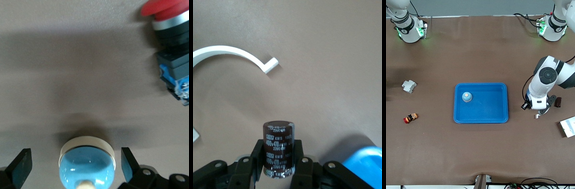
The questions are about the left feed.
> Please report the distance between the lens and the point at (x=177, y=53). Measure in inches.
Maybe 4.1 in.
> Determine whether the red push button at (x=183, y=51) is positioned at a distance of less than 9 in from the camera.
yes
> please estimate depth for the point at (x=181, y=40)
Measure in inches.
Maybe 3.9 in.
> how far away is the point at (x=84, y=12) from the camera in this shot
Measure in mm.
It's roughly 115 mm from the lens.
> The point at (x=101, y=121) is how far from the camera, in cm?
Its depth is about 15.6 cm.
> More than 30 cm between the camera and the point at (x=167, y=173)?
no
